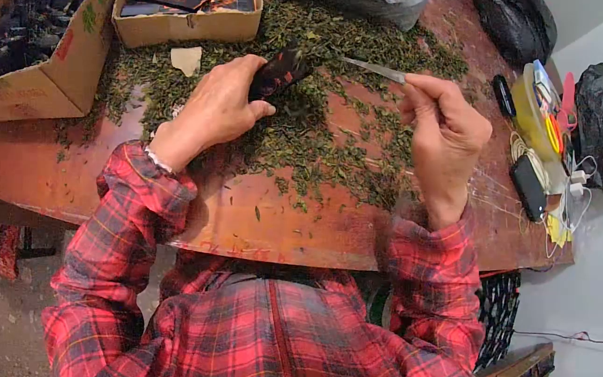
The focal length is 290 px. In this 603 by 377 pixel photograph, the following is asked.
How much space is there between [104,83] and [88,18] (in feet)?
0.355

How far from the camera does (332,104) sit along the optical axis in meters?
0.428

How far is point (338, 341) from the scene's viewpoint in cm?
28.1

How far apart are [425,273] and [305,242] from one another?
6.43 inches

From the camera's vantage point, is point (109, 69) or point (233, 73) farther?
point (109, 69)

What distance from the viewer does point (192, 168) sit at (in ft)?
1.149

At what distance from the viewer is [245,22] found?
34.7 centimetres

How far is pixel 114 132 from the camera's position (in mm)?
327

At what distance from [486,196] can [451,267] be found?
0.303 metres

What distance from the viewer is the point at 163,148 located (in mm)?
255

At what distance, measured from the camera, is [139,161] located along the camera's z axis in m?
0.242

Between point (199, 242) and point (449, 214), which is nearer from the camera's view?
point (449, 214)

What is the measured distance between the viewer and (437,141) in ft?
0.739

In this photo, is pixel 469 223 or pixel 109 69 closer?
pixel 109 69

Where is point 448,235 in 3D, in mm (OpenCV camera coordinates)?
(151, 49, 262)

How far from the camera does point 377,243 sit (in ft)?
1.359

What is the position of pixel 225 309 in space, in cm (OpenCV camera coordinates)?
(-9.4, 15.6, 33.4)

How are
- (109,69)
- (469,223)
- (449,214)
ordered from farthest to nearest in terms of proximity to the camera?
(469,223) > (109,69) > (449,214)

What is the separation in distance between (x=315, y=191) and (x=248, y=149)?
0.108 meters

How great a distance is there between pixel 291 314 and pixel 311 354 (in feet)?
0.249

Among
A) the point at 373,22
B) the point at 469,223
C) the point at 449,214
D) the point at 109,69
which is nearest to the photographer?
the point at 449,214

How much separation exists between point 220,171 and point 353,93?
246mm

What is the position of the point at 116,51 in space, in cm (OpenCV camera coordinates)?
(-27.3, -20.5, 32.6)
